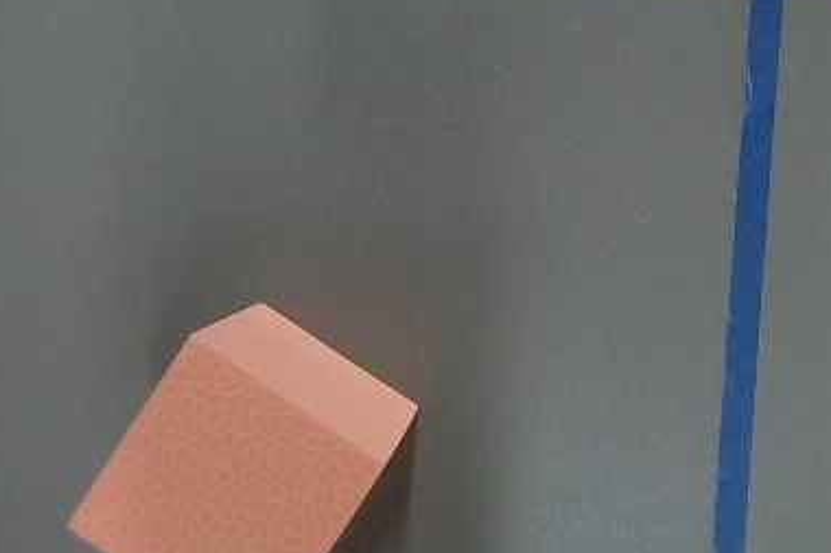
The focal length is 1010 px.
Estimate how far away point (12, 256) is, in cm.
32.7
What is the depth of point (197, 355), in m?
0.25
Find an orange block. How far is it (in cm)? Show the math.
Position in the image: (241, 501)
Opposite edges: (147, 402), (342, 535)
Size in pixels = √((342 - 147)² + (535 - 402)²) = 236 px
True size ≈ 5.9 cm
Distance from the camera = focal length × true size / size in pixels = 1010 × 5.9 / 236 = 25.2 cm
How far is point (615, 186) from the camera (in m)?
0.32
